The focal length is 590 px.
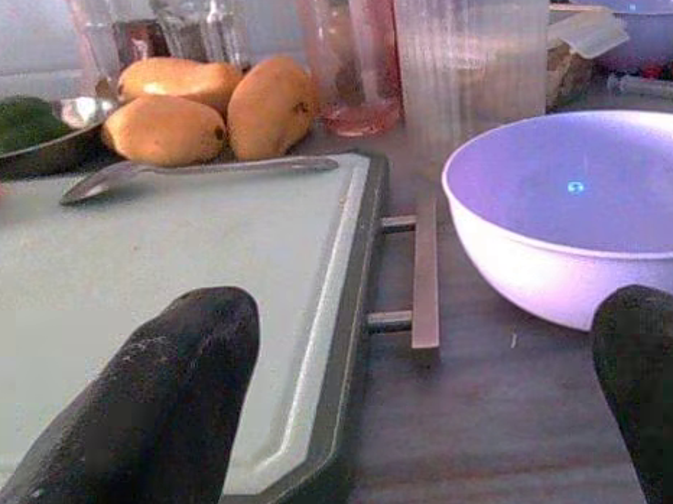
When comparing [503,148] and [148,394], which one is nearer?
[148,394]

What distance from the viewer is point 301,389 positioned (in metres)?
0.208

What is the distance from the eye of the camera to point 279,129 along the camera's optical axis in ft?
1.446

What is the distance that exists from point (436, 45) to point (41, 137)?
0.336 meters

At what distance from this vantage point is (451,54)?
1.085 feet

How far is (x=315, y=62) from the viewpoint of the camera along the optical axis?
479 mm

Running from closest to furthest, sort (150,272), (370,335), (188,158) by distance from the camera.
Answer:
(370,335), (150,272), (188,158)

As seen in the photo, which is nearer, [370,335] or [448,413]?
[448,413]

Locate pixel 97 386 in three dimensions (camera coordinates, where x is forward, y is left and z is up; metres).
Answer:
(0.069, 0.027, -0.015)

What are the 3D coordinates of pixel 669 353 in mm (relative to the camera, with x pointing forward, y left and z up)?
(72, -43, -13)

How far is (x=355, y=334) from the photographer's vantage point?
0.766 feet

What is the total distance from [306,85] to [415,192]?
6.28 inches

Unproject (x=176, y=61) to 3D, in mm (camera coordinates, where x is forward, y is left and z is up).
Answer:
(527, 135, 163)

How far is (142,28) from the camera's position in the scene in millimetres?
612

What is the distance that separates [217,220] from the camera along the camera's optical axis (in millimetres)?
344

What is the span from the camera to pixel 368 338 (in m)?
0.248

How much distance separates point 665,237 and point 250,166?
25.6 cm

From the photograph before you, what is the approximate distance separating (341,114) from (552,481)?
1.196ft

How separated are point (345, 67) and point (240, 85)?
0.082m

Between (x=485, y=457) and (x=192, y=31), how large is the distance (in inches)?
19.68

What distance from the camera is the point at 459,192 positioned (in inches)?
9.92

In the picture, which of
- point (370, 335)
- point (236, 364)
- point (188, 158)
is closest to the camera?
point (236, 364)

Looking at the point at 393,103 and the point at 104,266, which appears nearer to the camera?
the point at 104,266
